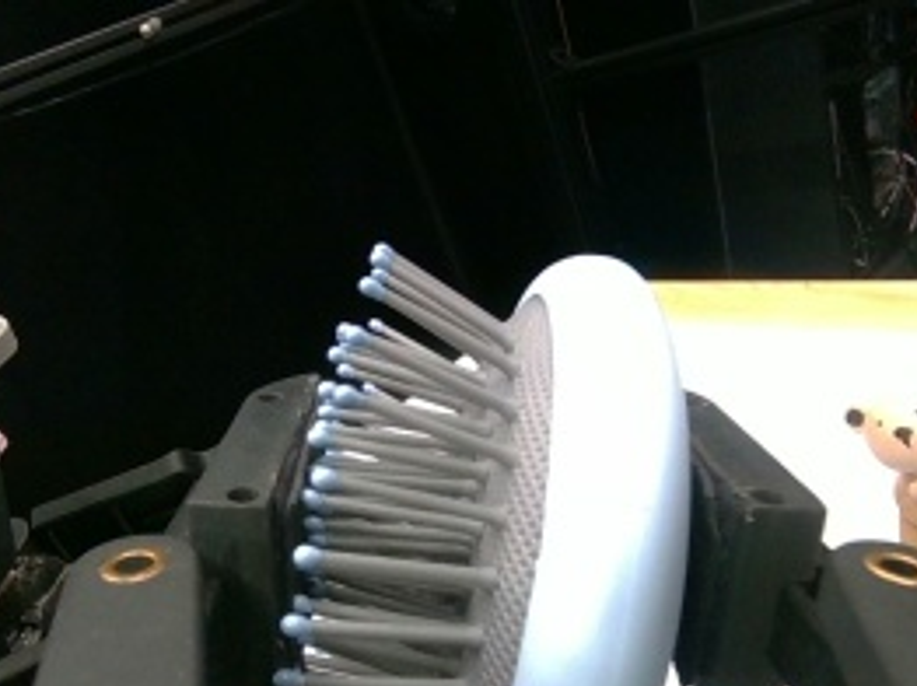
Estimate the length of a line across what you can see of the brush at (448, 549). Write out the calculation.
Actual size: about 3.9 cm
Edge pixels: (304, 525), (681, 588)
Size in the image = sqrt((681 - 304)^2 + (588 - 525)^2) = 382 px
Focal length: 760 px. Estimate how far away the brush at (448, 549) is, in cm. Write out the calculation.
Depth = focal length * actual size / size in the image = 760 * 3.9 / 382 = 7.8 cm
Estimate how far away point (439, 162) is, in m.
1.427
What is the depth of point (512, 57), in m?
1.405
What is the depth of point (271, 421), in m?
0.095
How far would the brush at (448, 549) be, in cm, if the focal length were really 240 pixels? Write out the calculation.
Depth = focal length * actual size / size in the image = 240 * 3.9 / 382 = 2.5 cm
